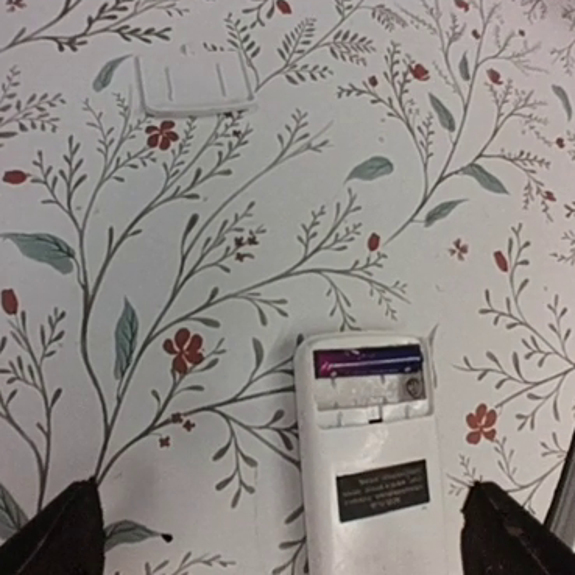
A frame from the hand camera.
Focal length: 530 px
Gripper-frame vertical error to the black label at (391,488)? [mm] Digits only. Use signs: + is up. -67
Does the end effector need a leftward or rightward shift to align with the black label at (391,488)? right
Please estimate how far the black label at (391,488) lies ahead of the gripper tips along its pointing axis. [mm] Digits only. 57
